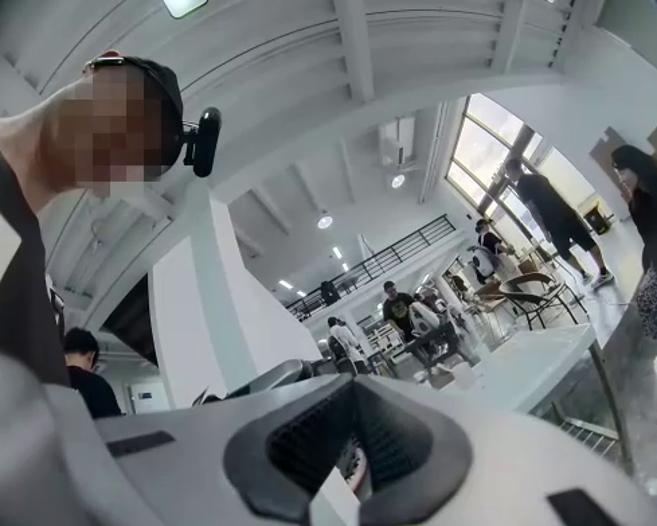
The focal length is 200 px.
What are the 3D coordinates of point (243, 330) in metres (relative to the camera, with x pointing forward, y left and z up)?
(0.915, 0.405, -0.310)

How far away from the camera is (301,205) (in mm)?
6829

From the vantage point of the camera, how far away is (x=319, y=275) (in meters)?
8.365

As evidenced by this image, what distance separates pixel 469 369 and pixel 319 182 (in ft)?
21.023

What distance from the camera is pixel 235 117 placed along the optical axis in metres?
1.300

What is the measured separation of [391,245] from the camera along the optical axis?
696.9 cm

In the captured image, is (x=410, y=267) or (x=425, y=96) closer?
(x=425, y=96)

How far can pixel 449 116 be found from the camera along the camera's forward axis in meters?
4.115

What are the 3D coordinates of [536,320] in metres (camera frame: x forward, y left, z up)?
(1.286, -1.949, -0.520)

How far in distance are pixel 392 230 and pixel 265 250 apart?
4951 millimetres

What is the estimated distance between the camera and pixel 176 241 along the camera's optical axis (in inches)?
64.75

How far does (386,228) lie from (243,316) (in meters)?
7.023

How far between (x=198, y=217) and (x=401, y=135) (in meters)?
5.498

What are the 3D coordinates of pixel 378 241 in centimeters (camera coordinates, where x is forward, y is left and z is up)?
(731.5, -180.6, 80.8)

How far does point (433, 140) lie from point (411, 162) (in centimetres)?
116.0

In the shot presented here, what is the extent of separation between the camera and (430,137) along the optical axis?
15.826 feet

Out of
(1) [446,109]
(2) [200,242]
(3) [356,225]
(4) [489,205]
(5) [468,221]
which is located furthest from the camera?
(3) [356,225]

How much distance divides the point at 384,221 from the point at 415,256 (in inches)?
73.13

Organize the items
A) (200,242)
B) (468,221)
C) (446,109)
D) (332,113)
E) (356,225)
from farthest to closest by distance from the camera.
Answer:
(356,225) → (468,221) → (446,109) → (332,113) → (200,242)

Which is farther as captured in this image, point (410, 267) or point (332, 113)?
point (410, 267)

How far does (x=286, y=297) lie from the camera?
8344 millimetres

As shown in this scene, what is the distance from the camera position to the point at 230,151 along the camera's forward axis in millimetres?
1451

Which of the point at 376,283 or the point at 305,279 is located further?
the point at 305,279
